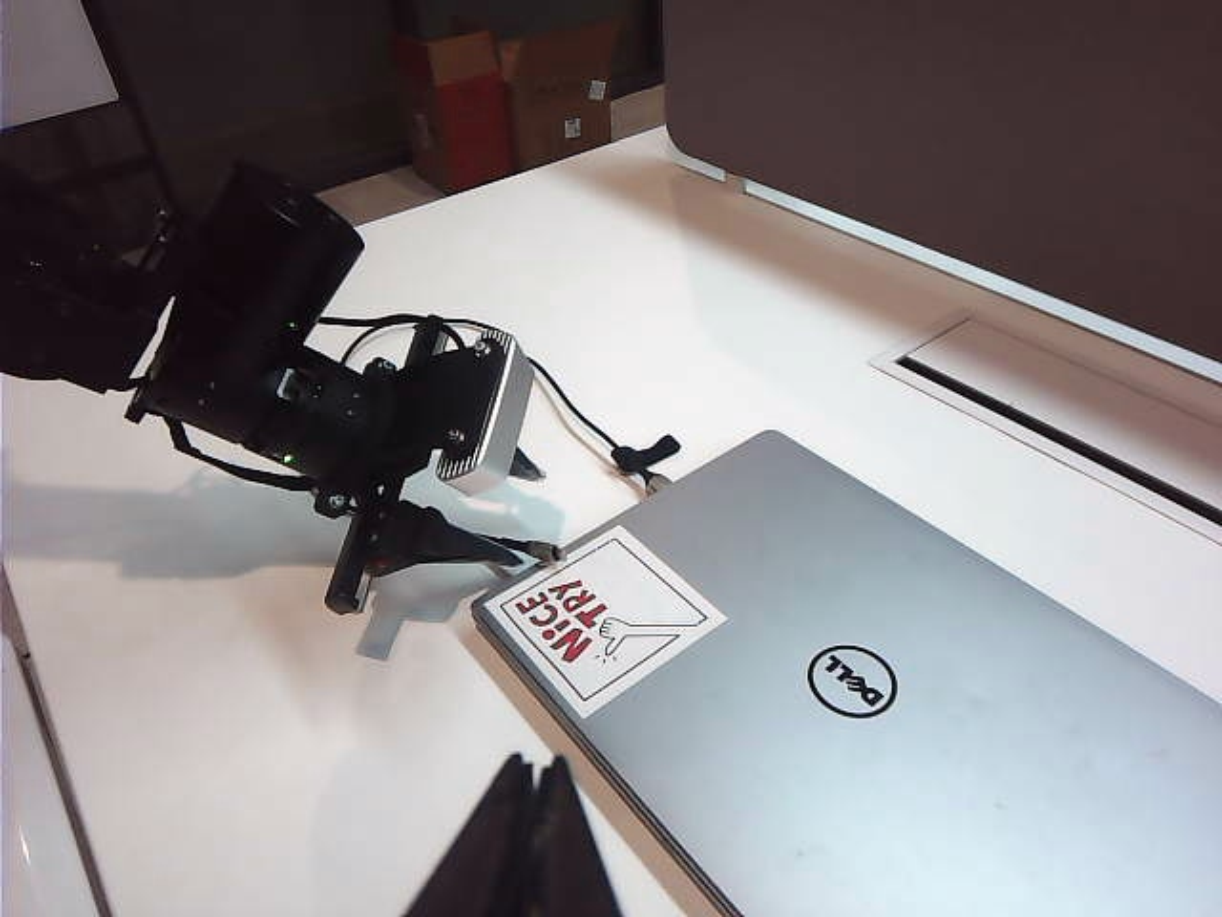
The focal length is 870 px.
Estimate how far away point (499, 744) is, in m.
0.410
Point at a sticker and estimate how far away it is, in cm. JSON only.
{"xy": [602, 619], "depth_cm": 44.2}
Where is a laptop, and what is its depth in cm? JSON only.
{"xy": [917, 707], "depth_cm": 39.4}
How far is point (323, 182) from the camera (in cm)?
297.1
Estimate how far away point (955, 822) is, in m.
0.353
